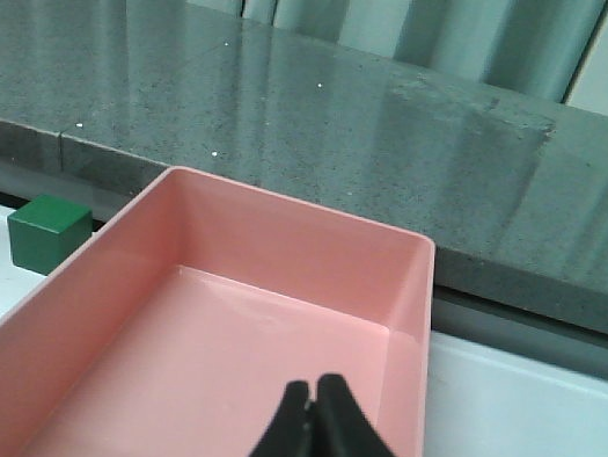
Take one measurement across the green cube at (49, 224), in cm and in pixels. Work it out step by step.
Actual size: about 7.1 cm
Edge pixels: (12, 259), (73, 203)
Size in the image = sqrt((73 - 12)^2 + (259 - 203)^2) = 83 px
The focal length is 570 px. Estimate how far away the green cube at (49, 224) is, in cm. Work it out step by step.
Depth = focal length * actual size / size in the image = 570 * 7.1 / 83 = 48.8 cm
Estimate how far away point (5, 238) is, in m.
0.54
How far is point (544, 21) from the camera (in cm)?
96.8
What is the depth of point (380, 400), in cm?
45.5
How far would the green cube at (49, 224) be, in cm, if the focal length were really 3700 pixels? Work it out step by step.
Depth = focal length * actual size / size in the image = 3700 * 7.1 / 83 = 316.5 cm
